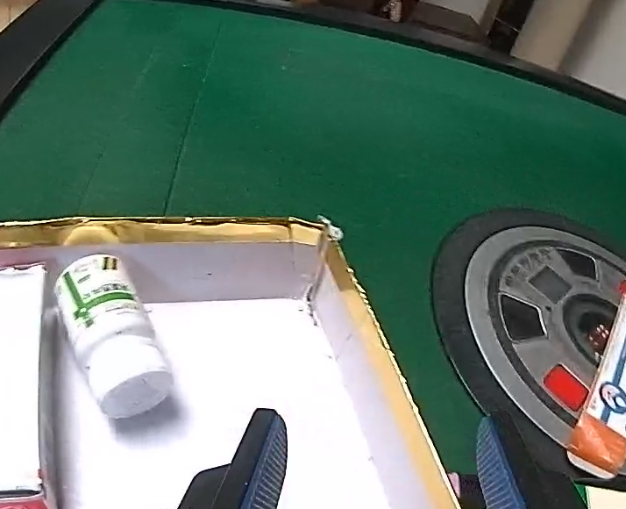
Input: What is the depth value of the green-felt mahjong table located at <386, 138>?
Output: About 39.7 centimeters.
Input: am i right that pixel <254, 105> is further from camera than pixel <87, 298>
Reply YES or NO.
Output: YES.
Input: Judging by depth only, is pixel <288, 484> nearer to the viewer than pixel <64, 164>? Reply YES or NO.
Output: YES.
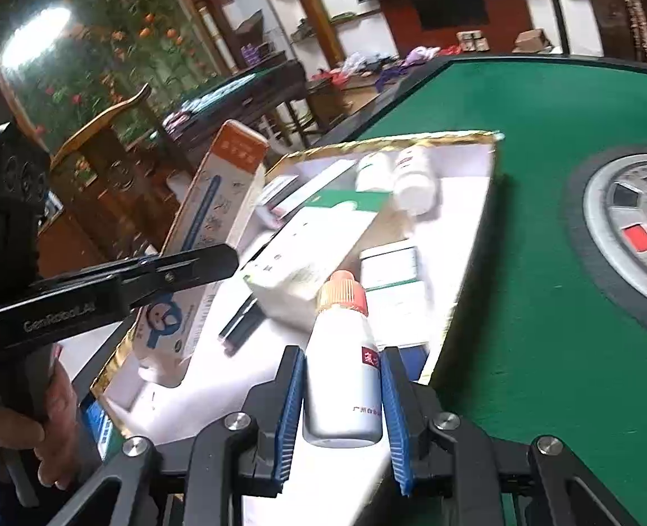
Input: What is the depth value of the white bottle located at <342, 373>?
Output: About 10.4 centimeters.
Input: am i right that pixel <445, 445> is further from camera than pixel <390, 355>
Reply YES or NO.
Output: NO.
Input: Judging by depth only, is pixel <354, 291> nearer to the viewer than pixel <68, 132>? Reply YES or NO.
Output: YES.
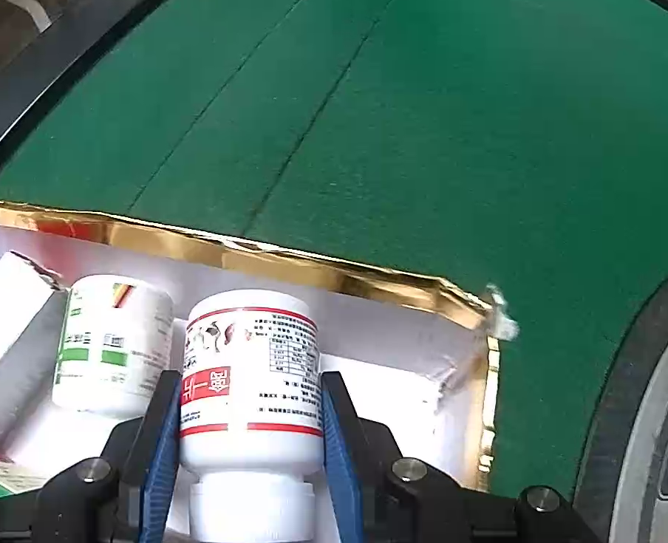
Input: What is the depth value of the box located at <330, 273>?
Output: About 11.2 centimeters.
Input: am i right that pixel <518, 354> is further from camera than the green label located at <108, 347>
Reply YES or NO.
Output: YES.
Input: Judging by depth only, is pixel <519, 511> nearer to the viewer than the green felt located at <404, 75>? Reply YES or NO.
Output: YES.
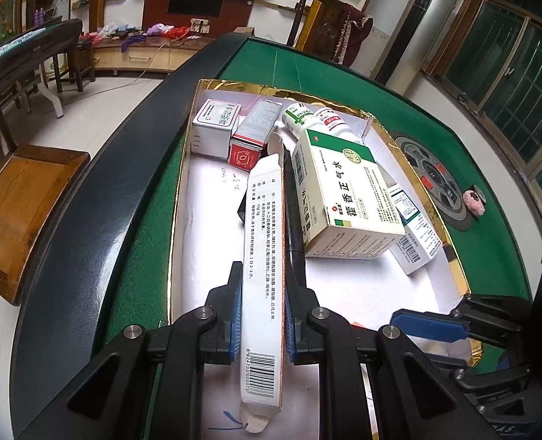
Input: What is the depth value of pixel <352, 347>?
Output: About 6.3 centimeters.
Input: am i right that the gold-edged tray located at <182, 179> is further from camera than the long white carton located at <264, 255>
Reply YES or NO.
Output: YES.
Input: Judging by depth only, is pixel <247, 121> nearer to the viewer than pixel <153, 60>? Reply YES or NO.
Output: YES.
